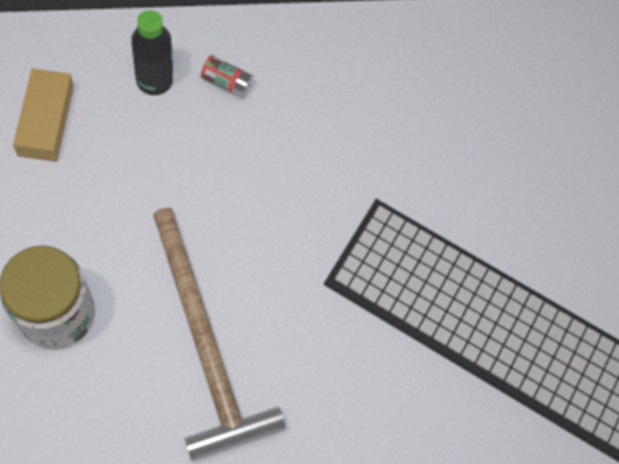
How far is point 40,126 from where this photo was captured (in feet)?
3.347

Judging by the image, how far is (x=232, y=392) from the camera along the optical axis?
0.952 metres

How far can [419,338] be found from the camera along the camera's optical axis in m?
1.010

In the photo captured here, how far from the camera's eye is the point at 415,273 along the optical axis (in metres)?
1.034

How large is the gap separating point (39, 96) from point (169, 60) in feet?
0.545

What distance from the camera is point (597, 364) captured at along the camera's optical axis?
102.5 centimetres

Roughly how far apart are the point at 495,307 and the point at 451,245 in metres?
0.091

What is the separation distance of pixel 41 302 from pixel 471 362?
19.31 inches

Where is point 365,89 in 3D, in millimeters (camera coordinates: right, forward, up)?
(73, 1133, 187)

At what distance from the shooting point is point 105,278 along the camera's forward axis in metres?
0.999

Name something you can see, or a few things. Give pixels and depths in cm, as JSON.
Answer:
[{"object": "block", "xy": [43, 115], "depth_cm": 102.6}, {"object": "jar", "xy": [47, 297], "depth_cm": 85.6}, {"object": "keyboard", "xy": [513, 338], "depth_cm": 102.1}, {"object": "hammer", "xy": [209, 356], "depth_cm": 95.7}]

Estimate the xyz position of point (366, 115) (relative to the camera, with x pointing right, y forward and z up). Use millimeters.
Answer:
(74, 1120, 152)

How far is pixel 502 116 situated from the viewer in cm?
114.6

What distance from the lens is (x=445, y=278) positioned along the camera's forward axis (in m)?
1.039
